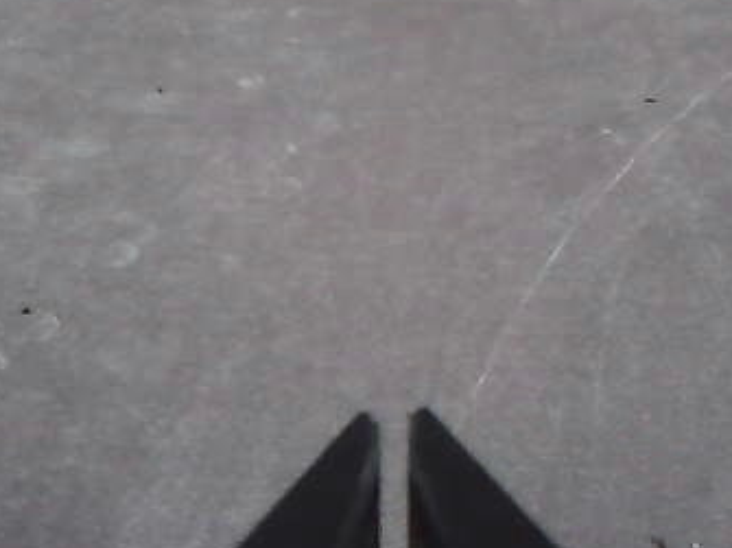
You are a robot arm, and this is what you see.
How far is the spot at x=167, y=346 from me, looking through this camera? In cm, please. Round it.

31

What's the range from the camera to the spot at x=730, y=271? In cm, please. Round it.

35

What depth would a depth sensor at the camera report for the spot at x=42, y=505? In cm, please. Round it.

26

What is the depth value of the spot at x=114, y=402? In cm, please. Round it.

29

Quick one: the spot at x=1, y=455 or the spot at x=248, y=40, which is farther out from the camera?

spot at x=248, y=40

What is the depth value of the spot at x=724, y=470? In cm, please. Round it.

28

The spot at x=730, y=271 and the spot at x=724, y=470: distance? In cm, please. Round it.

10

